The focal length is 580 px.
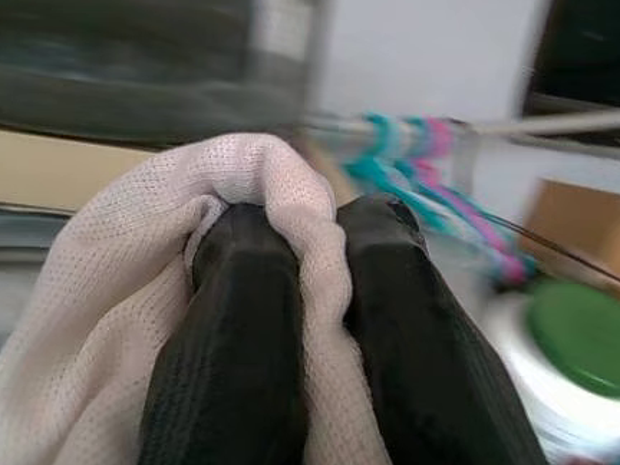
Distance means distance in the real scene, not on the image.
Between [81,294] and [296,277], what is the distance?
3.3cm

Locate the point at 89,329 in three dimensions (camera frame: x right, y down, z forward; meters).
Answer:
(-0.032, 0.014, 0.084)

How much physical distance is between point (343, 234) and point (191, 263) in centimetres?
2.5

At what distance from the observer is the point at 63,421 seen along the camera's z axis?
0.079m

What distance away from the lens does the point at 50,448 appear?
7.6cm

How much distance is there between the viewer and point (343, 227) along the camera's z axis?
0.084 m

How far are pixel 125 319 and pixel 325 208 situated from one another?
0.034m

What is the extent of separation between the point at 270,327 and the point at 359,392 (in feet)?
0.038

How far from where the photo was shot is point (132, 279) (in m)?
0.088

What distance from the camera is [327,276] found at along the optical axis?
73 mm

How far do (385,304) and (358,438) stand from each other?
15mm

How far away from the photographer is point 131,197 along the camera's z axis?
0.094 metres

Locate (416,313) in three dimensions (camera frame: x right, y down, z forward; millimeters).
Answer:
(12, 9, 66)

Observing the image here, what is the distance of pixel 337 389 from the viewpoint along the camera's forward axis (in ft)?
0.207

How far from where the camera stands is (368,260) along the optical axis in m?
0.074

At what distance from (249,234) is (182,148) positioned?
2.9cm

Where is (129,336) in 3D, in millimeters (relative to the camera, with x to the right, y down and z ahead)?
(-26, 15, 85)

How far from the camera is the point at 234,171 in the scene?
0.094 m
